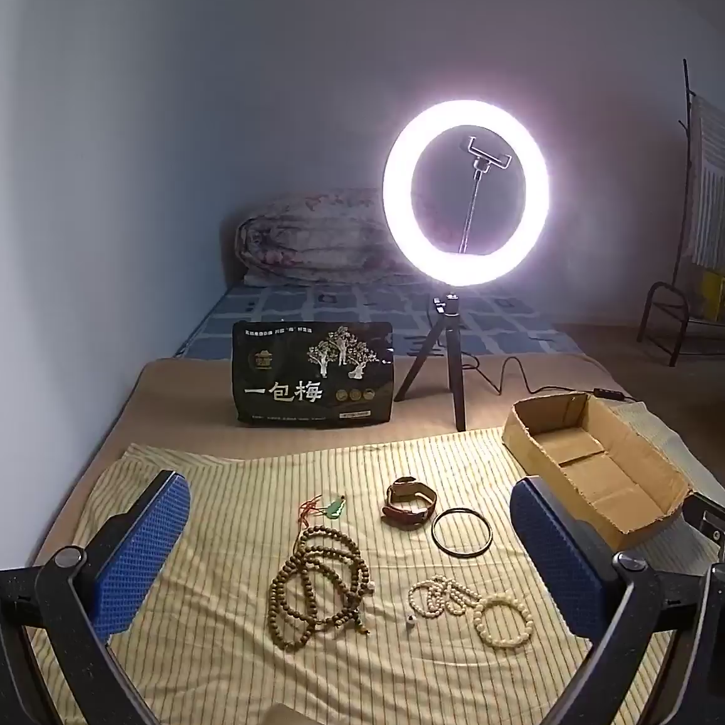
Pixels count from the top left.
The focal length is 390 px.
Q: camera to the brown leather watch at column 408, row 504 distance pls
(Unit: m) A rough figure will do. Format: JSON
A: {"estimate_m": 0.43}
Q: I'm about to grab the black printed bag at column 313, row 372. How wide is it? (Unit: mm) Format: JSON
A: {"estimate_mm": 151}
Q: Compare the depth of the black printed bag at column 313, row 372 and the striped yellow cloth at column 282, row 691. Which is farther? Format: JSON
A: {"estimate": "black printed bag"}
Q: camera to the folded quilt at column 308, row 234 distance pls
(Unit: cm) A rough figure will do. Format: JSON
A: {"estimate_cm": 123}
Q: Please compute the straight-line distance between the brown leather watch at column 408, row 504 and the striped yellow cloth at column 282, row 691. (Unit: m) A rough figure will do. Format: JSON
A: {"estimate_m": 0.26}
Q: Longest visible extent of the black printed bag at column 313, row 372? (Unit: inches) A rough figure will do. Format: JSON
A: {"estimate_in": 9}
